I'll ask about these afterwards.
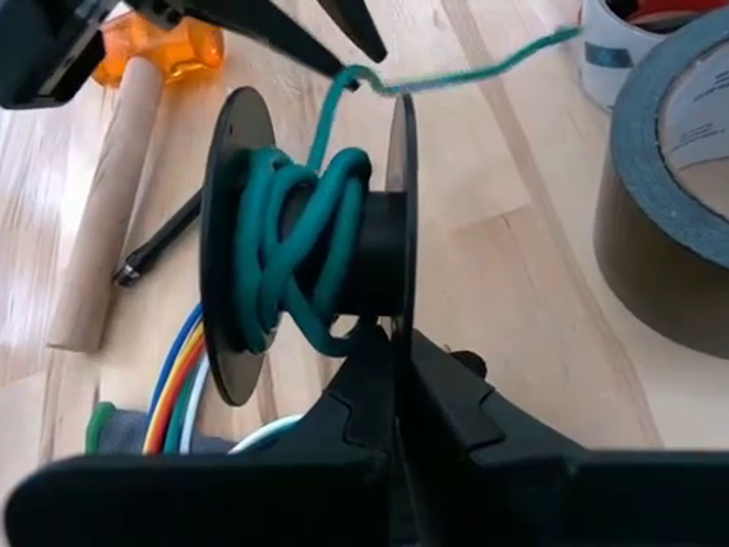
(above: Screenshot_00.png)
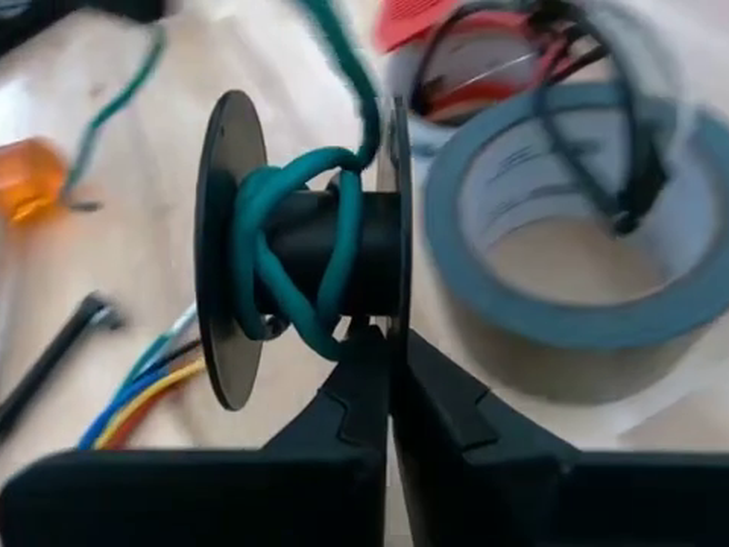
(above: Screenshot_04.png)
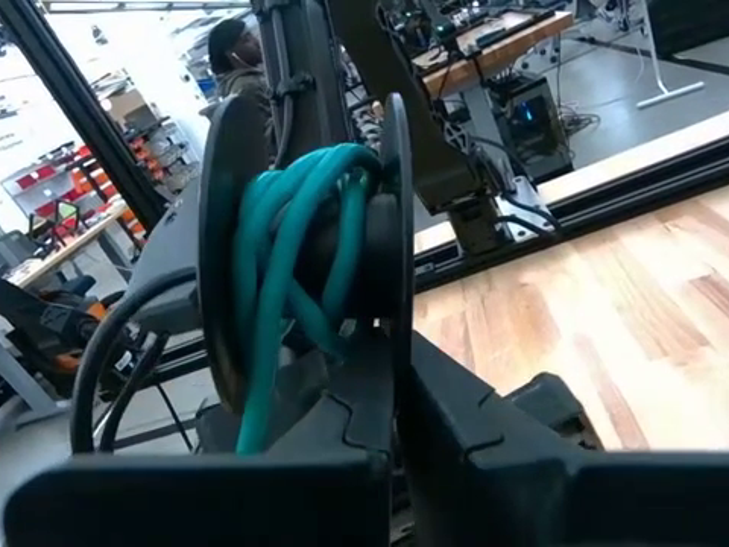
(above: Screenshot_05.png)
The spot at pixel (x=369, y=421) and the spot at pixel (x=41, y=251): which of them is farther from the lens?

spot at pixel (x=41, y=251)

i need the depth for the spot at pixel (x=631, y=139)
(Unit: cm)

262.7

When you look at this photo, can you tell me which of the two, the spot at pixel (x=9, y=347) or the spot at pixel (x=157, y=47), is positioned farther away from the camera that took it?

spot at pixel (x=157, y=47)

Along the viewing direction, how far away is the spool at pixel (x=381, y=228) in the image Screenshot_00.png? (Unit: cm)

10.5

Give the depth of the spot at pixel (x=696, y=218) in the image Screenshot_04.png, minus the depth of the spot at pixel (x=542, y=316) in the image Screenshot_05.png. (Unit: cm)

-33.6

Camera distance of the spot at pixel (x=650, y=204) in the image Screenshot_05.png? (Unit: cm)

55.2

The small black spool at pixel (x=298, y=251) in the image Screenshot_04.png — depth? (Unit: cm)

10.9

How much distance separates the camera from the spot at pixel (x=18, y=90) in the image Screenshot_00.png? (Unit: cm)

15.0

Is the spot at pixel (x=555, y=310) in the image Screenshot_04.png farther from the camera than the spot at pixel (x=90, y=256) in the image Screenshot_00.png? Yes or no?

No

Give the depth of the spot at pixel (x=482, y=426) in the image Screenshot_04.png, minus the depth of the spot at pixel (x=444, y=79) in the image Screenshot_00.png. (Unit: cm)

-22.3

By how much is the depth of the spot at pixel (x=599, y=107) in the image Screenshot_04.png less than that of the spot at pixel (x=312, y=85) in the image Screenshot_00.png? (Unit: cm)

14.8

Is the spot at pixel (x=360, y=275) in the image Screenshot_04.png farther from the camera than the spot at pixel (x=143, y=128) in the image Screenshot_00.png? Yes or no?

No

